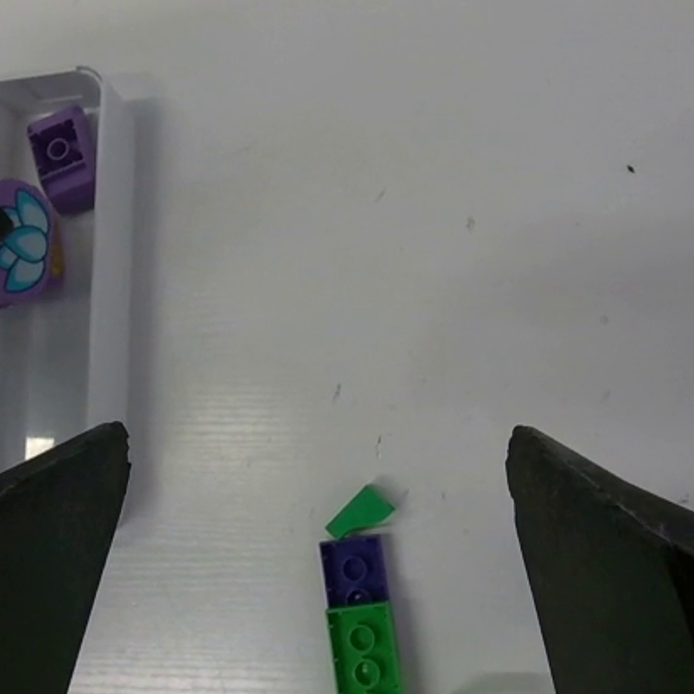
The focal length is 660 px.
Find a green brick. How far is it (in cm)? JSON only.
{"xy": [361, 630], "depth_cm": 32.5}
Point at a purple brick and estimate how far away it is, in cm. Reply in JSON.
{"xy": [61, 138], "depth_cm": 38.8}
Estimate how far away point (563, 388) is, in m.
0.349
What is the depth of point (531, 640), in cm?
33.0
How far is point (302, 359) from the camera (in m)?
0.372
